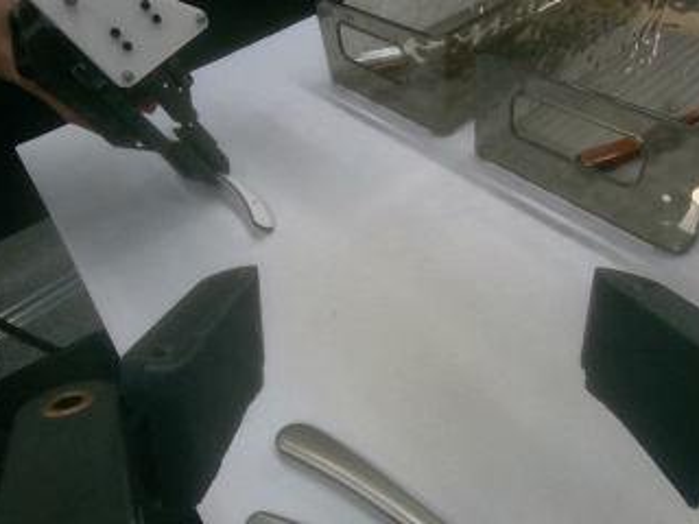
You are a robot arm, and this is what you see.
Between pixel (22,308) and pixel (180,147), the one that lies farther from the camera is pixel (22,308).
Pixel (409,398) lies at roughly 9 inches from the camera.
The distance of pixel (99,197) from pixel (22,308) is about 45 inches.
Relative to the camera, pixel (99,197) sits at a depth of 15 inches.
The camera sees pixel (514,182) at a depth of 12 inches.
